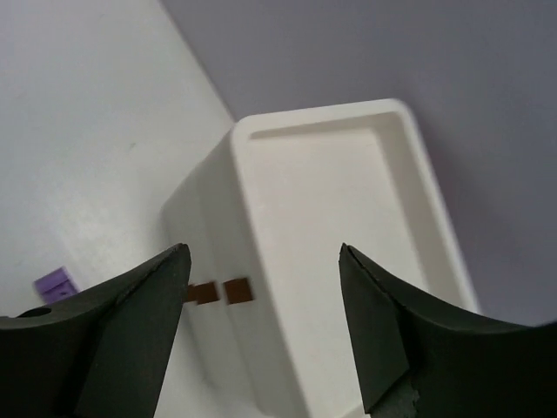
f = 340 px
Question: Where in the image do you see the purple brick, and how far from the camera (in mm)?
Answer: (57, 284), 377 mm

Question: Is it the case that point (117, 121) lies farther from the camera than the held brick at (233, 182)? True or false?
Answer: Not found.

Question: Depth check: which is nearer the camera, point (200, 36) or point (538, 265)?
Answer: Point (538, 265).

